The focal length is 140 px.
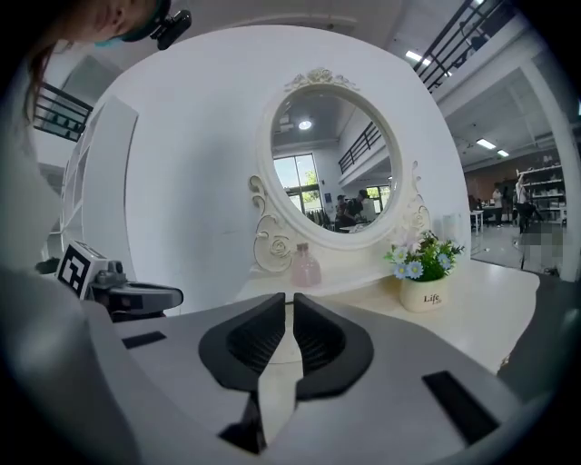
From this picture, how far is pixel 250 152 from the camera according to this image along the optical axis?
1.420ft

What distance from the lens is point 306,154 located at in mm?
439

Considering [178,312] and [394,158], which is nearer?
[394,158]

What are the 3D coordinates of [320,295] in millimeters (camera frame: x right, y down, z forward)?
(64, 148, 286)

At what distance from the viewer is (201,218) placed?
44.7cm

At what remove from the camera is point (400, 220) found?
0.391m

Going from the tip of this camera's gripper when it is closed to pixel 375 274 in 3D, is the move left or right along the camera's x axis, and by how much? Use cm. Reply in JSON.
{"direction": "right", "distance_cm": 21.8}

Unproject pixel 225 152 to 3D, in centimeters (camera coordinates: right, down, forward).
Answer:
(-23.8, -28.0, 43.2)

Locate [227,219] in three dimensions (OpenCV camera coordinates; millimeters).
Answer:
(-219, -35, 445)

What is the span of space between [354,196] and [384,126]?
12.53 inches

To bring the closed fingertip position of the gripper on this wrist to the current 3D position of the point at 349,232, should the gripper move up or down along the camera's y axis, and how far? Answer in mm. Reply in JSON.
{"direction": "up", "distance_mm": 45}

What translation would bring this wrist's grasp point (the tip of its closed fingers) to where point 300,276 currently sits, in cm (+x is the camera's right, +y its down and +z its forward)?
(3.0, 6.3, 22.1)

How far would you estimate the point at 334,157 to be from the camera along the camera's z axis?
17.45 inches

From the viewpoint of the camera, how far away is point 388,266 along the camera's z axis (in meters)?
0.323

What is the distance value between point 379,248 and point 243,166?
527 millimetres

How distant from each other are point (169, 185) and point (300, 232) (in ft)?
1.839

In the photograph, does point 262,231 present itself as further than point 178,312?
No

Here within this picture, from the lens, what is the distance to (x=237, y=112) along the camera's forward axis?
1.374 feet

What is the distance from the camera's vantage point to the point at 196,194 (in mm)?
441

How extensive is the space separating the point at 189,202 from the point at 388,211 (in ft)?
2.355

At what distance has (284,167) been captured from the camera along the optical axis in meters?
0.425

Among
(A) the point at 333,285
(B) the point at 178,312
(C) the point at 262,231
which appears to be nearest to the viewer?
(A) the point at 333,285

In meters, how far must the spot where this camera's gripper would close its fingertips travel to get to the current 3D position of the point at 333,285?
0.236

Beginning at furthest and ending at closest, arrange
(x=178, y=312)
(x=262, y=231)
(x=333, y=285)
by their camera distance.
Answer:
(x=178, y=312), (x=262, y=231), (x=333, y=285)

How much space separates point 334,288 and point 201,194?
0.521 m

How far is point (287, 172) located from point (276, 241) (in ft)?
0.739

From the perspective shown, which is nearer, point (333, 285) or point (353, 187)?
point (333, 285)
